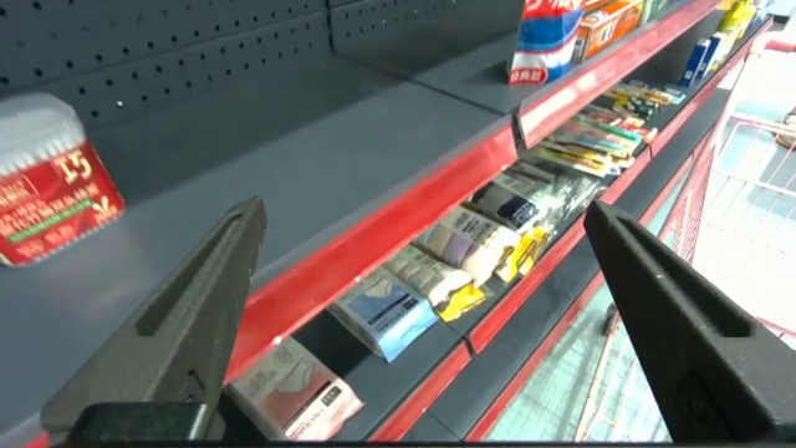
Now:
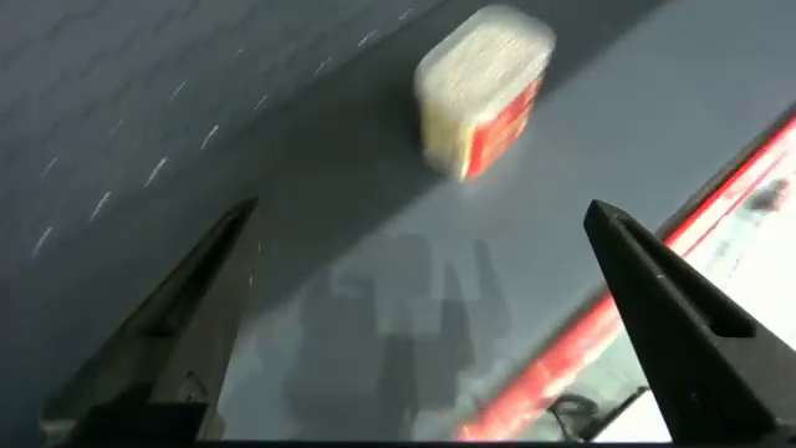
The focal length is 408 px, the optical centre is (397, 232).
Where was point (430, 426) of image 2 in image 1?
out of view
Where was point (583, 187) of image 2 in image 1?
[125, 256]
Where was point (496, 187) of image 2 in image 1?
[44, 260]
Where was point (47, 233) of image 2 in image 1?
out of view
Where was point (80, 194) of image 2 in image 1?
out of view
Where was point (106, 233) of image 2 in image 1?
out of view
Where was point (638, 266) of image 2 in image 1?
on the gripper
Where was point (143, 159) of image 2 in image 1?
out of view
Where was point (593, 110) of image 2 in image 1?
[184, 192]
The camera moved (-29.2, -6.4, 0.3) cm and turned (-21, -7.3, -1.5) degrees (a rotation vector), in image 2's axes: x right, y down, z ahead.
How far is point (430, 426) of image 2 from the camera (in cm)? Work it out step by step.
In image 1: out of view, so can't triangulate
Depth ≈ 24.3 cm
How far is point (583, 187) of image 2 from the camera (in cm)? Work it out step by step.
In image 1: (125, 256)
Lens distortion: small
Without the rotation = (125, 256) rotated by (21, 7.3, 1.5) degrees = (185, 100)
Disparity in x = 185 − 583 = -398 px
Pixels from centre = 185 − 397 = -212 px
Depth = (focal length × move right − pixels from centre × move ahead) / disparity = (408 × (-29.2) − (-212) × 0.3) / (-398) = (-11913.6 − (-63.6)) / (-398) = -11850 / (-398) = 29.8 cm
